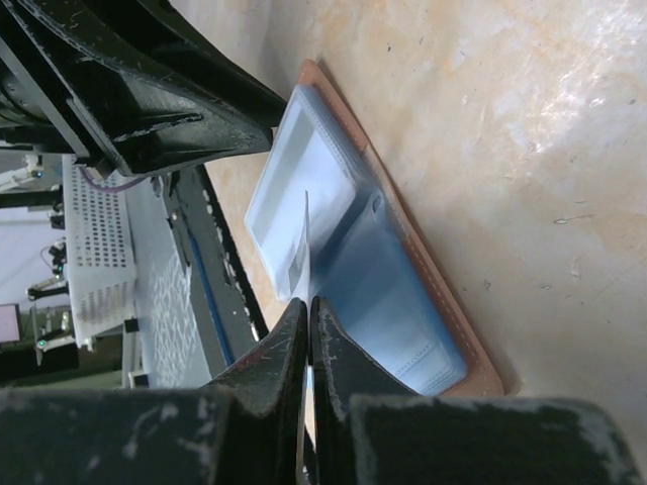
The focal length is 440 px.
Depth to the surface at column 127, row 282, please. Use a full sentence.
In this image, the depth of the surface at column 127, row 282 is roughly 77.5 centimeters.

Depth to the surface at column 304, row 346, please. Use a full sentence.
In this image, the depth of the surface at column 304, row 346 is roughly 10.8 centimeters.

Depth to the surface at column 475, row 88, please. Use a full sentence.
In this image, the depth of the surface at column 475, row 88 is roughly 12.5 centimeters.

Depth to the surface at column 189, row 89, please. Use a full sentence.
In this image, the depth of the surface at column 189, row 89 is roughly 19.5 centimeters.

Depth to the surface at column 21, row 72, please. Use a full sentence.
In this image, the depth of the surface at column 21, row 72 is roughly 19.5 centimeters.

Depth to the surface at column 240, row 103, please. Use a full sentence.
In this image, the depth of the surface at column 240, row 103 is roughly 22.7 centimeters.

